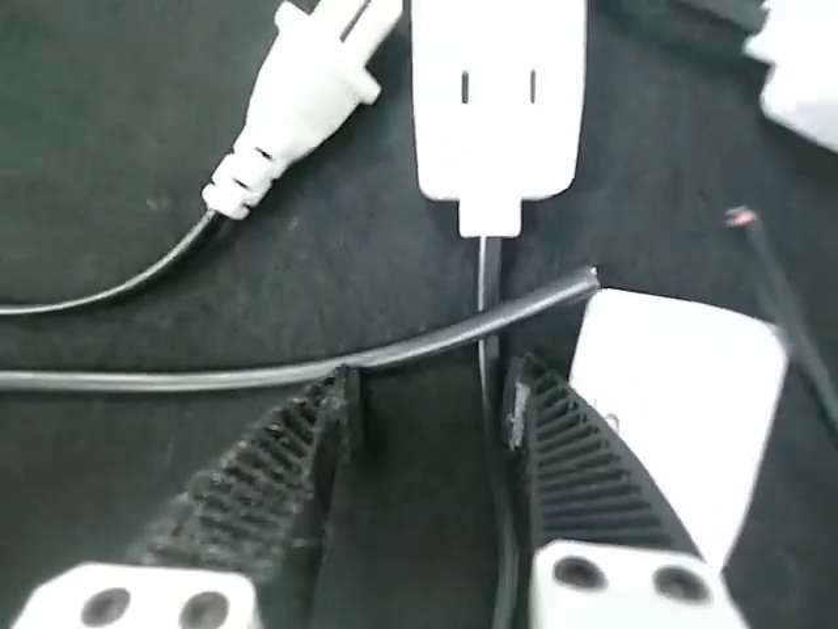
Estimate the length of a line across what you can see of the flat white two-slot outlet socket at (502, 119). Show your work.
Real size ≈ 3.0 cm
Edge pixels: (414, 119), (580, 119)
Apparent size = 580 - 414 = 166 px
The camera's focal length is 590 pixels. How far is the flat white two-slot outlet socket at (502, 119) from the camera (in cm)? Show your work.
Depth = focal length · real size / apparent size = 590 · 3.0 / 166 = 10.7 cm
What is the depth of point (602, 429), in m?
0.102
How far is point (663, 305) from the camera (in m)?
0.105
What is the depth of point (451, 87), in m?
0.106
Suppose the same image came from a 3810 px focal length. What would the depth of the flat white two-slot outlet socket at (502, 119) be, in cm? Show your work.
Depth = focal length · real size / apparent size = 3810 · 3.0 / 166 = 68.9 cm
